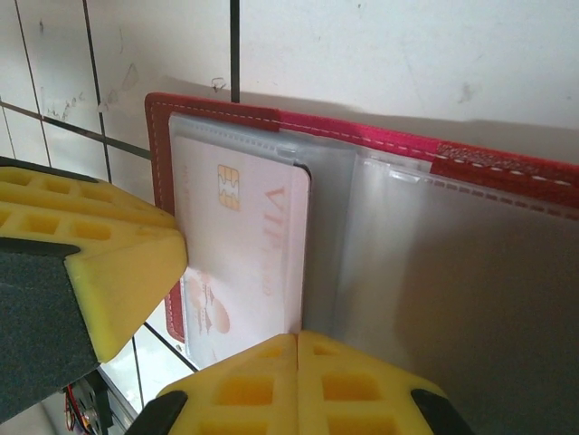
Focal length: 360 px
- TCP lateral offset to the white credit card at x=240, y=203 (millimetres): left: 15
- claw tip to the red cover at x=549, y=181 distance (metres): 0.067
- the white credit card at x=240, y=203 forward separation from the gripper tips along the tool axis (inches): 0.7
